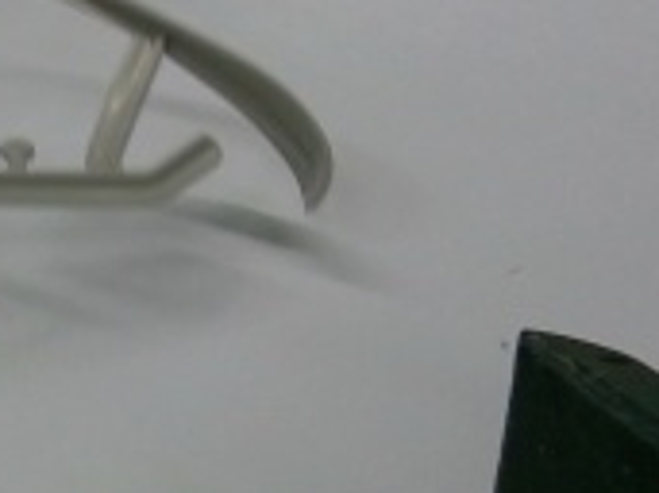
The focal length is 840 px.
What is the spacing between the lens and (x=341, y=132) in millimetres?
326

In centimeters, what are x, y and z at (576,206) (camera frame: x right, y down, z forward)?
(7.5, -1.2, 29.0)

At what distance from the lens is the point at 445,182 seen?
301 millimetres

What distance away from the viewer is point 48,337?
0.813 ft

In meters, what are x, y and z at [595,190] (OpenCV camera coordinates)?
(0.082, -0.017, 0.295)

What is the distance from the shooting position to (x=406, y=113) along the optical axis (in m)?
0.334

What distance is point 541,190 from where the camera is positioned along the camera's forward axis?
29.6 centimetres

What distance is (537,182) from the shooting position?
0.983 ft

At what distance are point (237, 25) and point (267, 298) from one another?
0.180 m

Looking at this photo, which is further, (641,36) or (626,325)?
(641,36)

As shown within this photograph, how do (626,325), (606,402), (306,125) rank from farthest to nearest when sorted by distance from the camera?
(306,125)
(626,325)
(606,402)

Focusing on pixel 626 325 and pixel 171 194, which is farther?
pixel 171 194

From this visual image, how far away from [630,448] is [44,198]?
0.805ft

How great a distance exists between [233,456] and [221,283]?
0.219 feet

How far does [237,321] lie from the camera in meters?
0.252

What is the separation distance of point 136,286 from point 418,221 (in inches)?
3.69

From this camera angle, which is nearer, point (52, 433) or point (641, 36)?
point (52, 433)

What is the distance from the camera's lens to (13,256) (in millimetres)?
277

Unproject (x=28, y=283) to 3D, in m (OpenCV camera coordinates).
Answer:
(-0.100, 0.012, 0.267)

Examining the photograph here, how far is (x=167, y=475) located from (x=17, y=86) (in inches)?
8.86

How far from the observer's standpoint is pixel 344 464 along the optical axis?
215mm

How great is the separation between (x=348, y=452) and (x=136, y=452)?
56 mm

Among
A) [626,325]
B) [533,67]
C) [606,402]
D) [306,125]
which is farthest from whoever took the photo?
[533,67]
